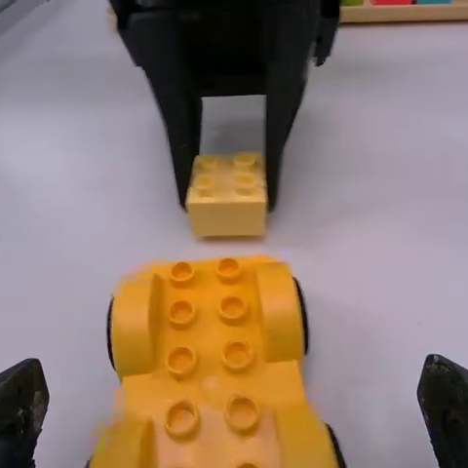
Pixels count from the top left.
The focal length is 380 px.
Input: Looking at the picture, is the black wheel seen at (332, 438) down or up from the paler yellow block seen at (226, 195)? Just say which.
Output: down
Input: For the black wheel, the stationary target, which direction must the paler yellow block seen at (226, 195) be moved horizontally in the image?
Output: right
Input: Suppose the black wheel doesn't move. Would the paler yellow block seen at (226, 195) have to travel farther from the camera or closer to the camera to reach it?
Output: closer
